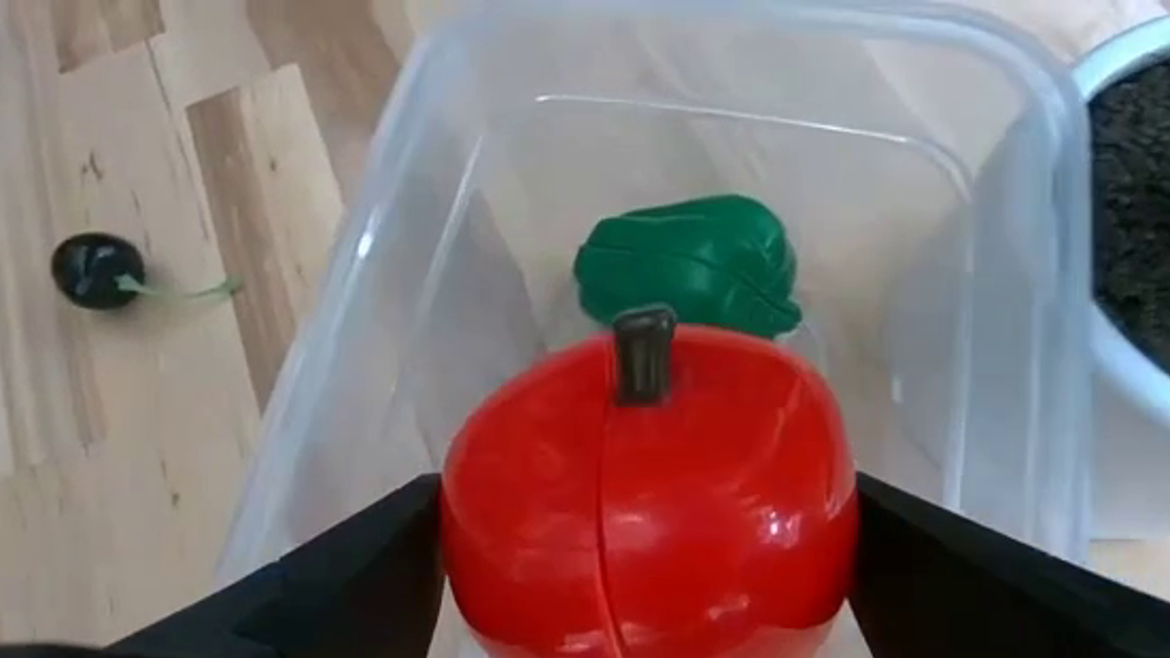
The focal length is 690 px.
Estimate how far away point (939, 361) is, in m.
0.188
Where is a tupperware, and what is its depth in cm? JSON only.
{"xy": [421, 192], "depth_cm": 22.3}
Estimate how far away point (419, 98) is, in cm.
23.5
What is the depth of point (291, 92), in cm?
24.3
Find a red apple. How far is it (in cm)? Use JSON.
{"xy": [638, 521], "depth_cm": 7.7}
